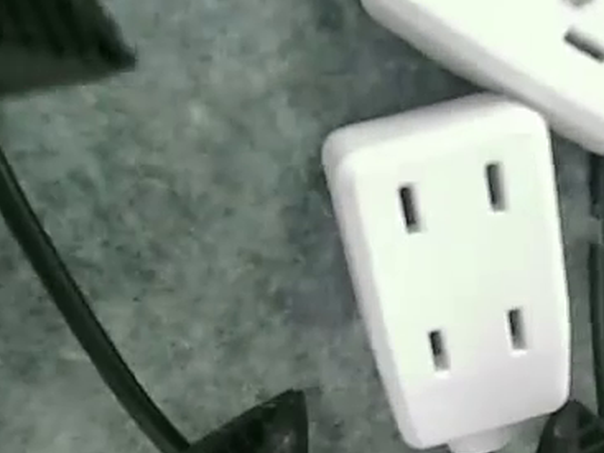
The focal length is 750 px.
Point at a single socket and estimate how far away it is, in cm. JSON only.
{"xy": [560, 2], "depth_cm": 10.4}
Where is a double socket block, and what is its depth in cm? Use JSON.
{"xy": [461, 262], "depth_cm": 11.3}
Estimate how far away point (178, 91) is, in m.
0.118
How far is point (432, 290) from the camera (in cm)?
11.3
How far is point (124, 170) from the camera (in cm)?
11.9
